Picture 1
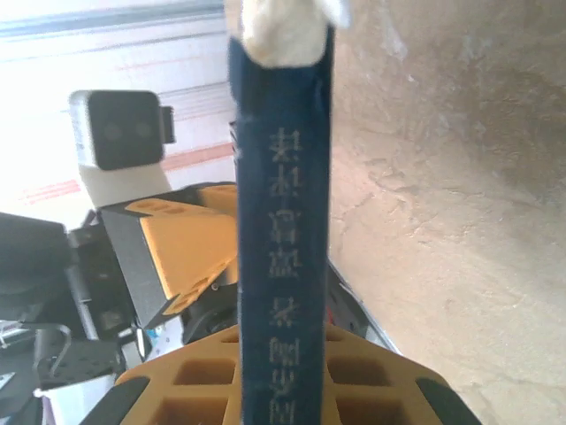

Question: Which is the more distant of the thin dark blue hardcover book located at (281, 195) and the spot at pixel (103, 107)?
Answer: spot at pixel (103, 107)

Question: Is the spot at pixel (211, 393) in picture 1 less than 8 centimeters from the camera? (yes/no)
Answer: yes

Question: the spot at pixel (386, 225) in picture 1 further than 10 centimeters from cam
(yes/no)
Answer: yes

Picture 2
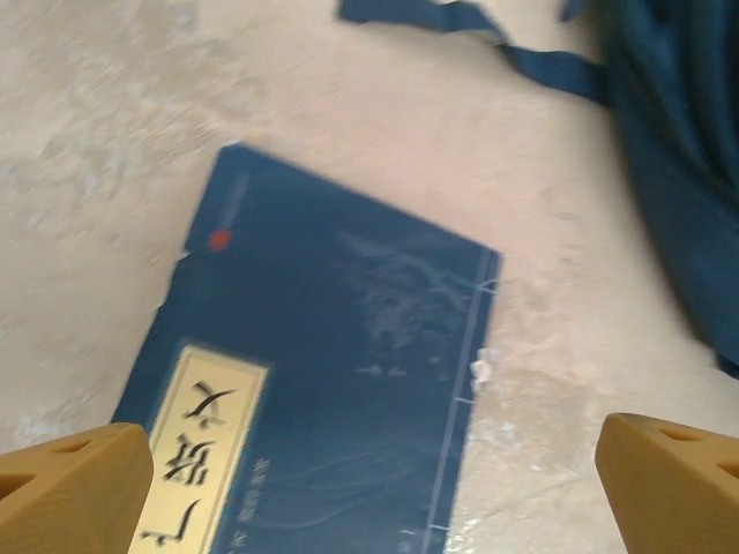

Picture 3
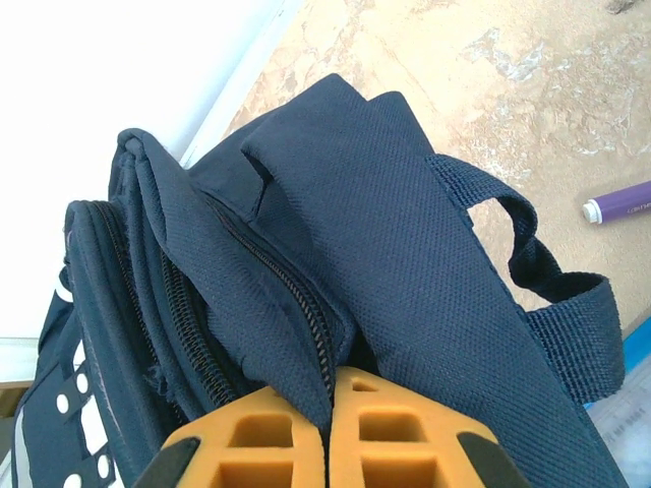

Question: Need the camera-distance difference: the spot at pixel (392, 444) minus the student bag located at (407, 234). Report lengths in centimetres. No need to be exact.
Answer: -3

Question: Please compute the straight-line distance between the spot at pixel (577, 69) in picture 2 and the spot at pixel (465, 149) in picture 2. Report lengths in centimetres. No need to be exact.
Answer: 9

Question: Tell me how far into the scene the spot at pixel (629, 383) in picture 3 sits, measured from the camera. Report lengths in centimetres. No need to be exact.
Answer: 21

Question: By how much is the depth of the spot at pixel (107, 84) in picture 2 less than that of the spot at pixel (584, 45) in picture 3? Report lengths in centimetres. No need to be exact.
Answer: 7

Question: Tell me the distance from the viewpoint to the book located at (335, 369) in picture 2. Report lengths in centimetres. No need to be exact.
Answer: 17

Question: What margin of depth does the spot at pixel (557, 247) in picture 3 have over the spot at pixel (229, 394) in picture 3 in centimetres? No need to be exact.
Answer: 15

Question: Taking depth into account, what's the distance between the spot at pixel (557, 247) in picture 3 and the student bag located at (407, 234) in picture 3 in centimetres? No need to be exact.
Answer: 19

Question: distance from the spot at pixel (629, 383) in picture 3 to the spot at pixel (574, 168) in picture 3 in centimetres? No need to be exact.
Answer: 13

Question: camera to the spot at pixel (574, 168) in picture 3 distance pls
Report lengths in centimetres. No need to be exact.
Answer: 25

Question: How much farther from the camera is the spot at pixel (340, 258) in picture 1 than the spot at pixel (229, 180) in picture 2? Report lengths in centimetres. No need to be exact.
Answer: 15

